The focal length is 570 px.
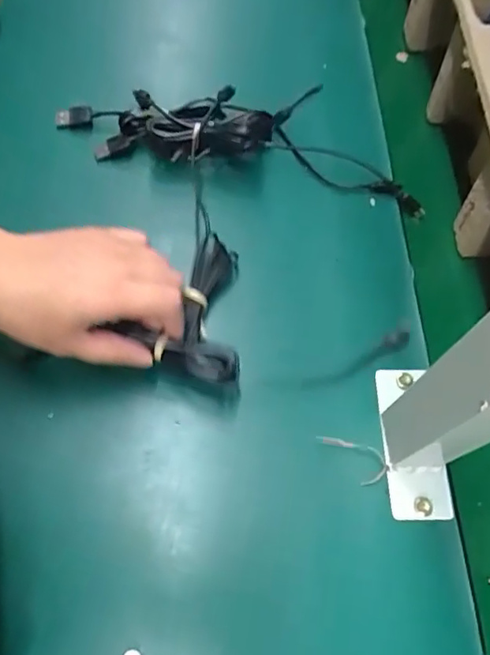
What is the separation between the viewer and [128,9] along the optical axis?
0.98 meters

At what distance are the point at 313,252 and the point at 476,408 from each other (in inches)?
10.00

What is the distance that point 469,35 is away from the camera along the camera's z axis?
409mm

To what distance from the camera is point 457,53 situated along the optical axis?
429 millimetres

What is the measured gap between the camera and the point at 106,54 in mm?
1129

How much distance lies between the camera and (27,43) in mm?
1196

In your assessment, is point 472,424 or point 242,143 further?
point 242,143

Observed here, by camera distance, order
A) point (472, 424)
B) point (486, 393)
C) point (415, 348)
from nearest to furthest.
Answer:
point (486, 393) → point (472, 424) → point (415, 348)

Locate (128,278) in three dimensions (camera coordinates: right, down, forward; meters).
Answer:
(-0.067, -0.028, 0.325)

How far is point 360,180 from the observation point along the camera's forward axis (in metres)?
0.47

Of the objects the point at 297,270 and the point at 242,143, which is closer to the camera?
the point at 242,143

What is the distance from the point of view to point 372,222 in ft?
1.52

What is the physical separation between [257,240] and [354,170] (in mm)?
99

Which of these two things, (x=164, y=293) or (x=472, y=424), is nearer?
(x=472, y=424)

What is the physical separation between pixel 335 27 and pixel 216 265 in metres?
0.47

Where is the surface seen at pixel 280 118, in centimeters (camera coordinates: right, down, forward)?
(3.0, -17.5, 47.9)

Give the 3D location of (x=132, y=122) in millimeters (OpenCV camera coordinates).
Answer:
(-93, -170, 470)

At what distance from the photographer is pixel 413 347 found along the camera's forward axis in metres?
0.40

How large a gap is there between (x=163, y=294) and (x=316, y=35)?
0.60 m

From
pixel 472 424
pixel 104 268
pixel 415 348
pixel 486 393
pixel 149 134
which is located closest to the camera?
pixel 486 393

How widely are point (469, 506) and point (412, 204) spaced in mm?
244

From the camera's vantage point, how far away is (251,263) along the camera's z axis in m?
0.51

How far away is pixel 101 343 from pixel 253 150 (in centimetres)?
21.3
